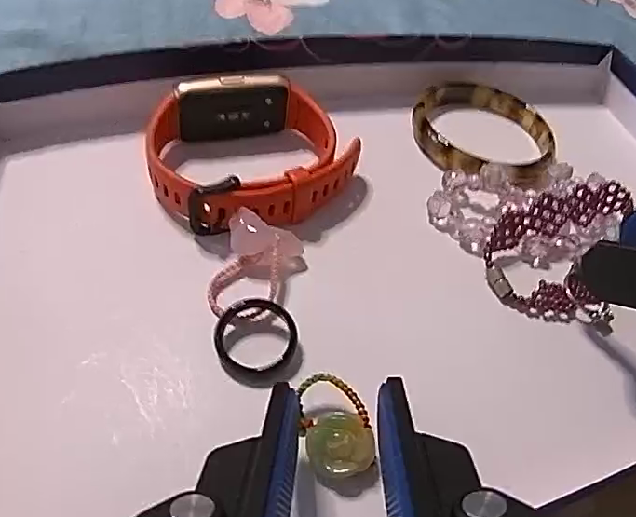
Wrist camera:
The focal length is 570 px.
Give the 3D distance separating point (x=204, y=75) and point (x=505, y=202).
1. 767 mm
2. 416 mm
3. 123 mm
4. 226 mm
3.

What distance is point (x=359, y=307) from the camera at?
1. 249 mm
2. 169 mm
2.

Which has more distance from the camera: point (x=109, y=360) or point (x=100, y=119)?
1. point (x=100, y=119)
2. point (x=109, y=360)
1.

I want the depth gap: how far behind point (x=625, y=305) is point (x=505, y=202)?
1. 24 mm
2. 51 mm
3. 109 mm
2.

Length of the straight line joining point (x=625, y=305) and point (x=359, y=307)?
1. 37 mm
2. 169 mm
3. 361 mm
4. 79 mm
4.

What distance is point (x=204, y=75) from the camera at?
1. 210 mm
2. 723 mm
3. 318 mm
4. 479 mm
1.

